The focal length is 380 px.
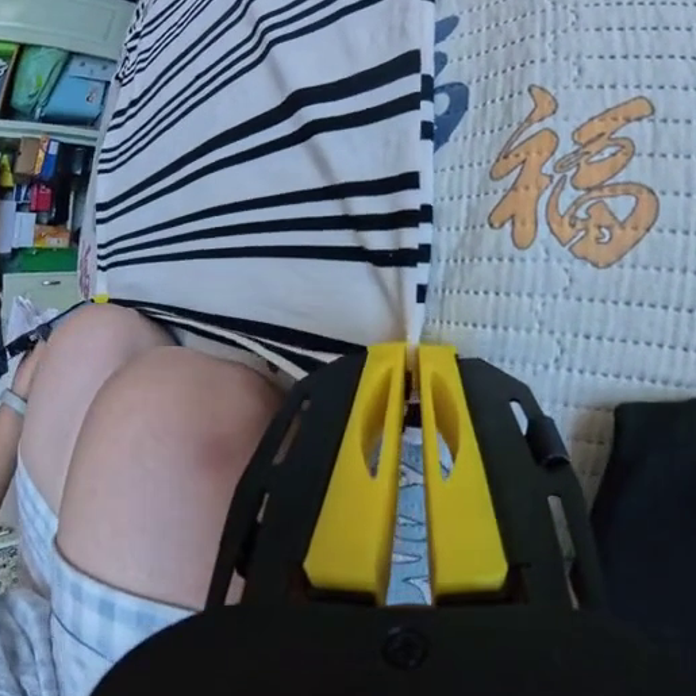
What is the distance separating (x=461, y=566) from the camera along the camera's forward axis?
0.057m

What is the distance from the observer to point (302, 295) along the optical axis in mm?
210

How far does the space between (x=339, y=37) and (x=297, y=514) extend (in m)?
0.225

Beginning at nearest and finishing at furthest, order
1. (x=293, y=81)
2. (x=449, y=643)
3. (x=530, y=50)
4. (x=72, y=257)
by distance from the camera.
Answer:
(x=449, y=643) < (x=530, y=50) < (x=293, y=81) < (x=72, y=257)

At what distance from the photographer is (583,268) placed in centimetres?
11.2

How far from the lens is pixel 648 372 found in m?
0.101

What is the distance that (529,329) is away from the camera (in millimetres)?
128

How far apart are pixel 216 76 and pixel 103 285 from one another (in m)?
0.361

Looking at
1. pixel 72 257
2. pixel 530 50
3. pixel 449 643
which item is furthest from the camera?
pixel 72 257

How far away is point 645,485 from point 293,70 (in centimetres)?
26.7

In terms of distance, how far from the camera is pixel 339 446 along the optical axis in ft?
0.273

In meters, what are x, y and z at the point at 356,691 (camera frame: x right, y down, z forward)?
(-0.001, 0.046, 0.039)

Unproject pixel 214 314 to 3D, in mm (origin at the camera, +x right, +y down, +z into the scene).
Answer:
(-102, -25, 282)

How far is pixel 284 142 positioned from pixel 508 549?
22.7 centimetres

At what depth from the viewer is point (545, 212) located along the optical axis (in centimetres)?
11.7

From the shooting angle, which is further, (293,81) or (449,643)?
(293,81)

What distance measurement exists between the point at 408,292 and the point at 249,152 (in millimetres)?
160

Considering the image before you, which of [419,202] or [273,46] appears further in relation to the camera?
[273,46]

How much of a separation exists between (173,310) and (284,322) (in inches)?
6.64

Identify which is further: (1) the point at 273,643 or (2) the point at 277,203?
(2) the point at 277,203

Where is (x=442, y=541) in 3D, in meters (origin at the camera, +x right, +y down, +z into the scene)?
(0.016, 0.035, 0.062)

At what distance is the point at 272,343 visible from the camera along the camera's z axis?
231 mm

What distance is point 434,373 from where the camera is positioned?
103 millimetres
